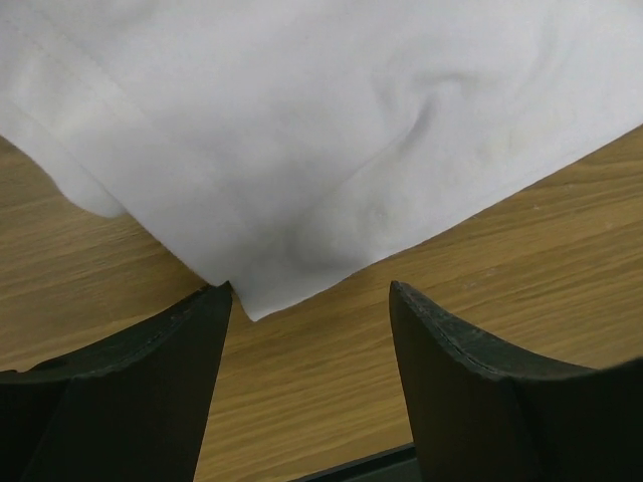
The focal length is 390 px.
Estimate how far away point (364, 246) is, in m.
0.155
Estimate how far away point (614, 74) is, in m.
0.137
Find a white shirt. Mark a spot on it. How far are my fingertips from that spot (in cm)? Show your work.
Where the fingertips would meet: pixel (308, 289), depth: about 14.9 cm
White shirt: pixel (332, 121), depth: about 12.4 cm
Ahead = object depth - fingertip depth = 12.4 - 14.9 = -2.5 cm
Right of the fingertips: about 0.8 cm
Down from the fingertips: about -5.6 cm
Distance = sqrt(ahead^2 + right^2 + down^2) = sqrt((-2.5)^2 + 0.8^2 + (-5.6)^2) = 6.2 cm
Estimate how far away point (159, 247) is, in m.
0.137
